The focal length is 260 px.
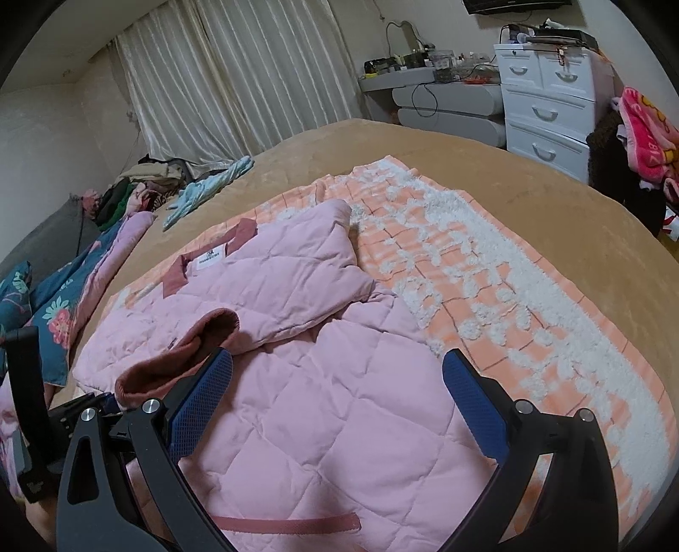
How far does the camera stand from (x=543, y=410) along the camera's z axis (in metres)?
0.135

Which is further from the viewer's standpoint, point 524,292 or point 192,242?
point 192,242

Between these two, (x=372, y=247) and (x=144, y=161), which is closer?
(x=372, y=247)

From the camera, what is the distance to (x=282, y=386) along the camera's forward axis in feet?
0.713

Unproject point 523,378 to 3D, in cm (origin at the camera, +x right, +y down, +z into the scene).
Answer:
(15.2, 8.1, 16.2)

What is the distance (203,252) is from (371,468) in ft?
1.707

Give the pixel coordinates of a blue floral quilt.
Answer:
[51, 306]

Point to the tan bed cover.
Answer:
(425,161)

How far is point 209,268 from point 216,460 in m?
0.283

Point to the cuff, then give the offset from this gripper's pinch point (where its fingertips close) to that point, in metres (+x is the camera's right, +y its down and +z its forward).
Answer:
(178,353), offset (-0.159, 0.037, 0.087)

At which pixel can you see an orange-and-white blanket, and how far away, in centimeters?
(488,297), 23.0 centimeters

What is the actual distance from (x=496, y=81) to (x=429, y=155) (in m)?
1.021

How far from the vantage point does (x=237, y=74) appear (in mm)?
1813

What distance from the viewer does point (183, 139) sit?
2.029 m

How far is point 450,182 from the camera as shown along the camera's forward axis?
1.384 feet

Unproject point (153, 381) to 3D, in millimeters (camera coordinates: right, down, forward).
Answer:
(-186, 104, 199)

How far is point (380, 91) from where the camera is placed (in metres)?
2.158

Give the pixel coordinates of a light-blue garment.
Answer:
(208,187)

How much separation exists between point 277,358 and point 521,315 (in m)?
0.243

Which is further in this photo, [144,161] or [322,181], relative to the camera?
[144,161]

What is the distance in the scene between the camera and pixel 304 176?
0.711m

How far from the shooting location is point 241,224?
1.594ft
